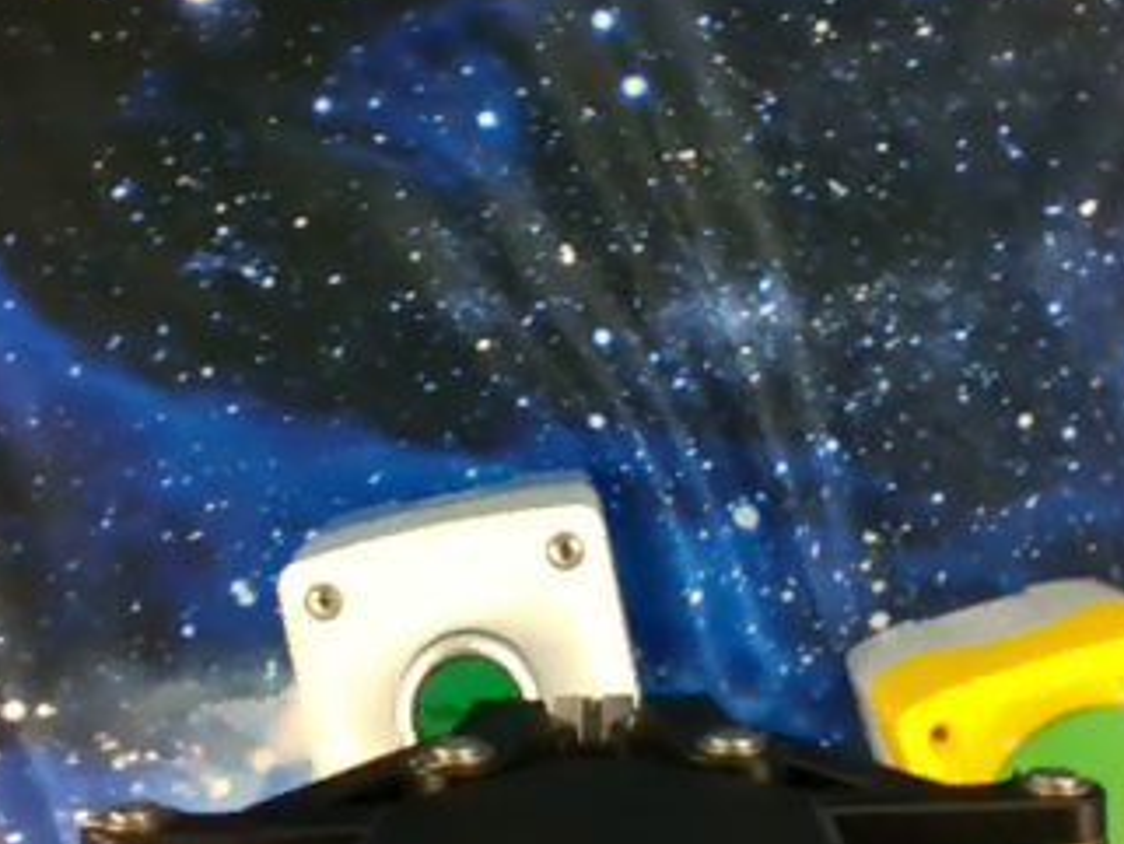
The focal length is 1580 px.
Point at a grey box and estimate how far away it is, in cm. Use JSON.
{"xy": [446, 611], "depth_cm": 34.1}
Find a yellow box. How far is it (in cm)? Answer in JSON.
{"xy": [1038, 667], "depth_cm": 33.4}
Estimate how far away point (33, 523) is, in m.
0.408
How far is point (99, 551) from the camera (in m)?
0.409
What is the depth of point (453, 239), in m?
0.404
